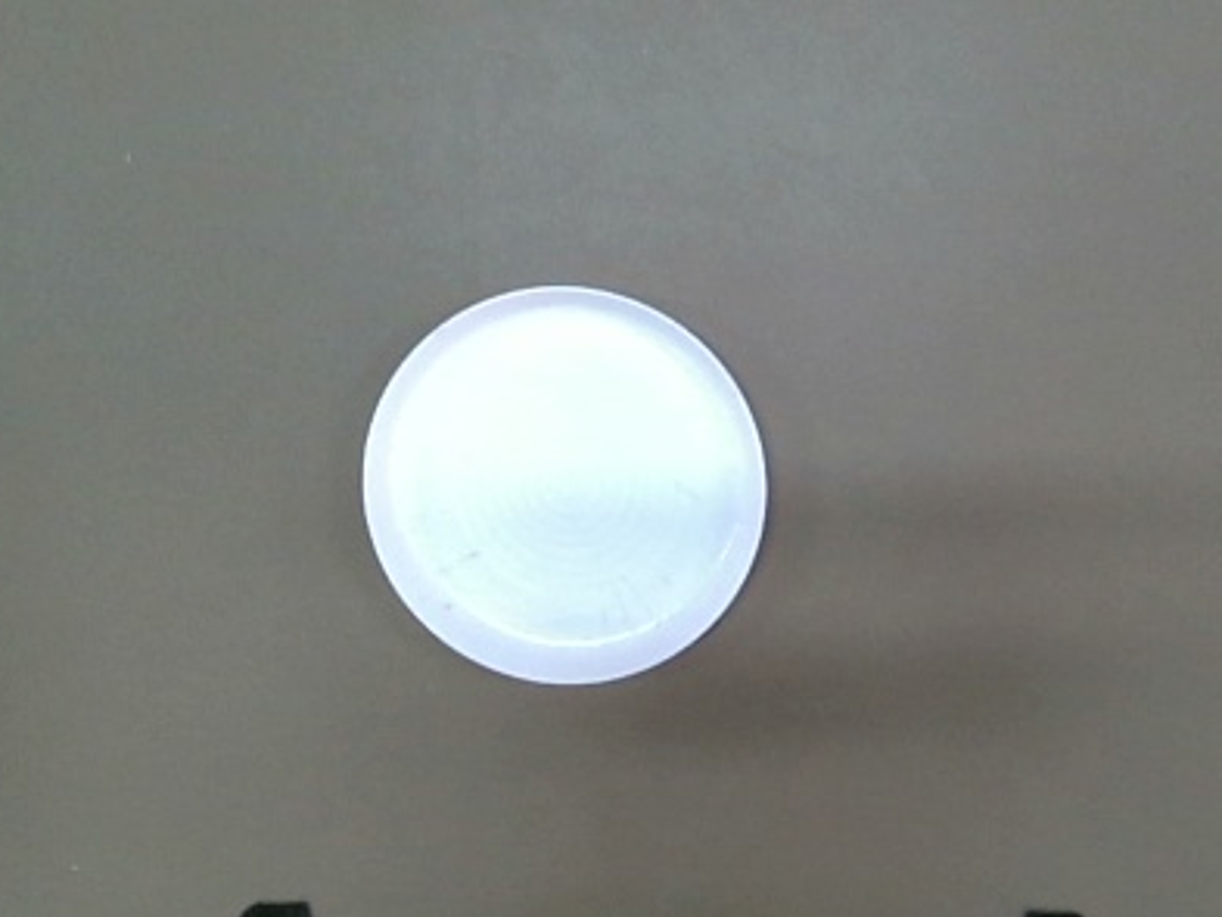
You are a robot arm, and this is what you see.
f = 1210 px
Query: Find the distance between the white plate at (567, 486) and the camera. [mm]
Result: about 556 mm
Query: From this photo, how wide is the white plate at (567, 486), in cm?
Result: about 18.4 cm
